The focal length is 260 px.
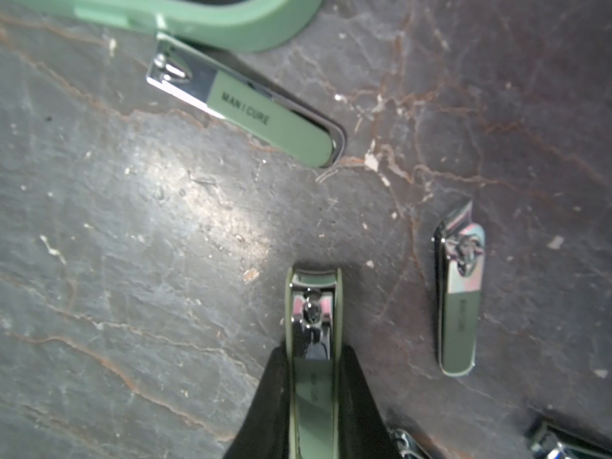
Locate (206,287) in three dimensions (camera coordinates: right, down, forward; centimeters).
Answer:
(-3.6, 2.0, 9.6)

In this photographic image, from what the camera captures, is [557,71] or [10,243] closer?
[557,71]

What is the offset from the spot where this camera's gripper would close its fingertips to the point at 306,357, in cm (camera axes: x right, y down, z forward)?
(-0.4, -0.9, -1.1)

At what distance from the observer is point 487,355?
0.094 metres

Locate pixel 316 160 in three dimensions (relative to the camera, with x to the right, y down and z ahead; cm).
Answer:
(0.3, -2.0, 7.8)

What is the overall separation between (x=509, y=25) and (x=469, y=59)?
0.041ft

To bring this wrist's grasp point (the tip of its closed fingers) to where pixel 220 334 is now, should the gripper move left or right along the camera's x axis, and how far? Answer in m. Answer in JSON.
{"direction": "left", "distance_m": 0.037}

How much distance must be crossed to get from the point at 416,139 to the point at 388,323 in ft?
0.198

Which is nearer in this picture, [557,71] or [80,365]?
[557,71]

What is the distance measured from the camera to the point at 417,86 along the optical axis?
7.3cm

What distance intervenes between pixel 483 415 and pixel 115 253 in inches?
5.98

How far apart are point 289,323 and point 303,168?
0.047 meters

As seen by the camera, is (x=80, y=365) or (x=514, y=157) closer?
(x=514, y=157)

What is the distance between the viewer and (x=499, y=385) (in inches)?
3.81

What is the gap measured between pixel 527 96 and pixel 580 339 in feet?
0.269

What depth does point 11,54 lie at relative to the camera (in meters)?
0.081

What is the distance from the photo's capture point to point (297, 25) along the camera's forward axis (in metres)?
0.070

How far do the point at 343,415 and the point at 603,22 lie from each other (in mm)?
124

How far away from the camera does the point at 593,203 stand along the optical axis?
7.7cm

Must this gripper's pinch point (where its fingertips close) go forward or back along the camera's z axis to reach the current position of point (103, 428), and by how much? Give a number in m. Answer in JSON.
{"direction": "forward", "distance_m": 0.023}

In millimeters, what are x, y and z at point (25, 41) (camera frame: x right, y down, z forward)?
(-85, -53, 80)

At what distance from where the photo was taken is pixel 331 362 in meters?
0.085

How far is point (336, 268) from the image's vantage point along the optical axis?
3.52 inches

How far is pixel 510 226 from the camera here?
3.20 inches

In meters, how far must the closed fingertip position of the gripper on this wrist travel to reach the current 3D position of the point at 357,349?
0.017
